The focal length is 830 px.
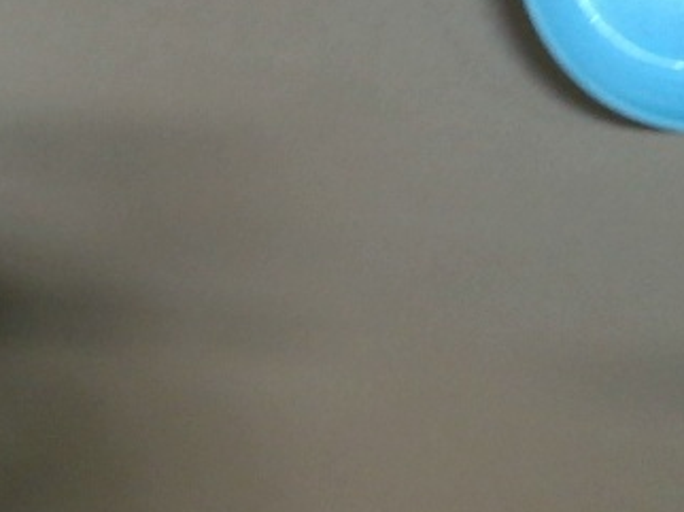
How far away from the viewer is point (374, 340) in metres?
0.455

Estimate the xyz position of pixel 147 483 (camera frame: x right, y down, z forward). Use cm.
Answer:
(-11.6, 13.5, 47.4)

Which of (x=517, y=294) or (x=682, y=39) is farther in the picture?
(x=517, y=294)

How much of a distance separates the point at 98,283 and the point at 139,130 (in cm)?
8.8

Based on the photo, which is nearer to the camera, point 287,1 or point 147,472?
point 287,1

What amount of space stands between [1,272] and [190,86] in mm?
149

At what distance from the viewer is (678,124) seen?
41.0cm

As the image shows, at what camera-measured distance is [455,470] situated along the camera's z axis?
0.476 m

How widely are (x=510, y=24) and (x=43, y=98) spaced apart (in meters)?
0.239

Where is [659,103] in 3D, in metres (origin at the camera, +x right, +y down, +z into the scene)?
(0.150, -0.072, 0.412)

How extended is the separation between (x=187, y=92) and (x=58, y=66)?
68 mm

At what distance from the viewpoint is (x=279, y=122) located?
1.395ft

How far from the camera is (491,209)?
1.440ft

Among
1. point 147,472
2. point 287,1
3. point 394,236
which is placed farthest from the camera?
point 147,472

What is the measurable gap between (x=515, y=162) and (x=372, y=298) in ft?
0.333

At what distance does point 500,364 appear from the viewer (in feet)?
1.509

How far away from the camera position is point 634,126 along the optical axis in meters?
0.430

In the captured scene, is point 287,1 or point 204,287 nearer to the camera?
point 287,1

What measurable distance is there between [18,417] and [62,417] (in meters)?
0.027

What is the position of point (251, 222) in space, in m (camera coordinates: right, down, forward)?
(-0.049, -0.018, 0.437)

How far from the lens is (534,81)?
16.67 inches

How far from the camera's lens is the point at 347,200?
1.430 ft

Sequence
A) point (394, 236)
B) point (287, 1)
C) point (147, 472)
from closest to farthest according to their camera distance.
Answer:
point (287, 1), point (394, 236), point (147, 472)
